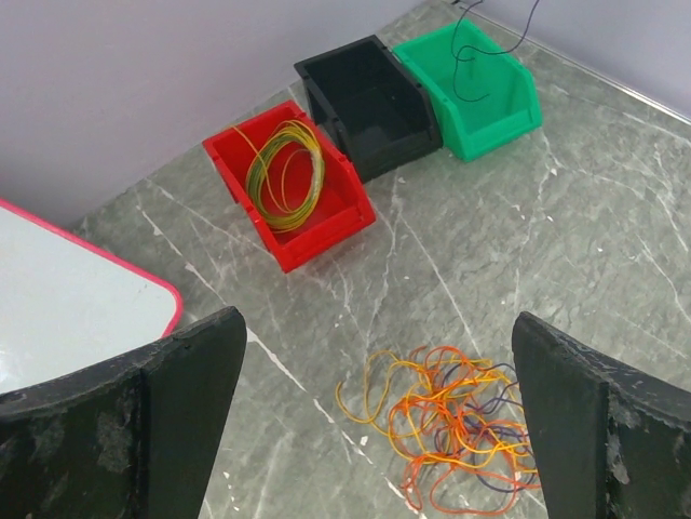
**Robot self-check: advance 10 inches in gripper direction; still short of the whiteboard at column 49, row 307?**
nope

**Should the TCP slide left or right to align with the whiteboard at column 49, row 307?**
left

